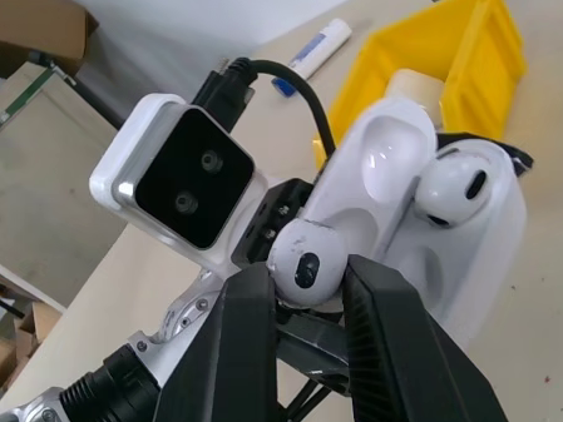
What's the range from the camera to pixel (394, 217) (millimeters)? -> 128 mm from the camera.
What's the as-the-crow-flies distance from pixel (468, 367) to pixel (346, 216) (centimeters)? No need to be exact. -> Around 6 cm, point to point.
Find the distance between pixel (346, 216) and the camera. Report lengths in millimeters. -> 123 mm from the camera.
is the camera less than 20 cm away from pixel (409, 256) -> yes
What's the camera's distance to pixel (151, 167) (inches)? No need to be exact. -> Roughly 7 in from the viewpoint.
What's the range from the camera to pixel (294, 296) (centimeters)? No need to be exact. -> Pixel (294, 296) sits about 10 cm away.
